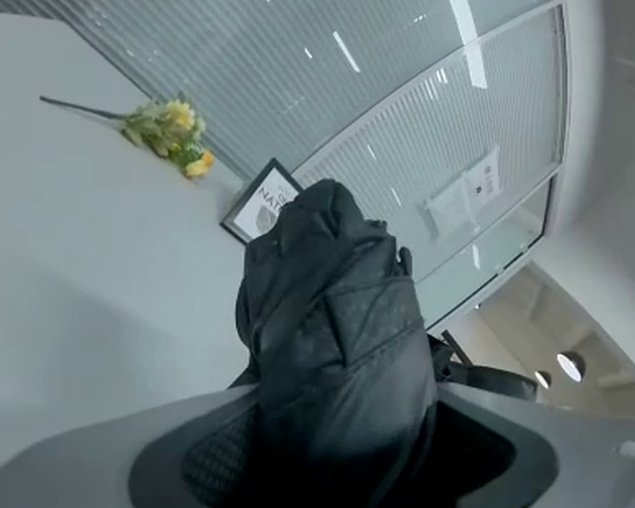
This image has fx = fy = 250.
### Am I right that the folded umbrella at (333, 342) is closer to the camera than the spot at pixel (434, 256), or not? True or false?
True

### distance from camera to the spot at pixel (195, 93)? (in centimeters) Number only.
60.1

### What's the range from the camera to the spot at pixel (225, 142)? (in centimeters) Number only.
71.6

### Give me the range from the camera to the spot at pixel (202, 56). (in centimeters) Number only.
54.6

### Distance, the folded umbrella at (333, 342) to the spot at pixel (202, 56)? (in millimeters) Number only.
790

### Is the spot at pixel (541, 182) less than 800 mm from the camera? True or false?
False

